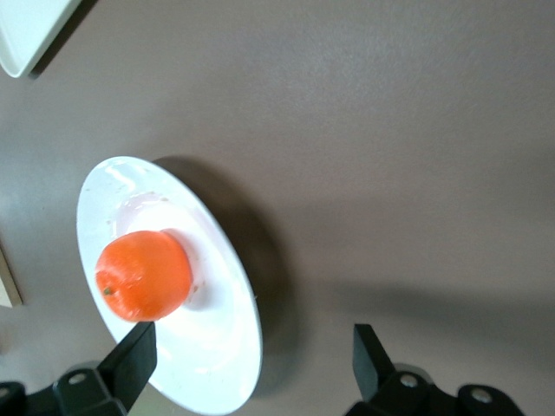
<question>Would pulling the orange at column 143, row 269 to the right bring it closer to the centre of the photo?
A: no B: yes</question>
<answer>B</answer>
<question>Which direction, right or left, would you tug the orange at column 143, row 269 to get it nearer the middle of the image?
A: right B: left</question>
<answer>A</answer>
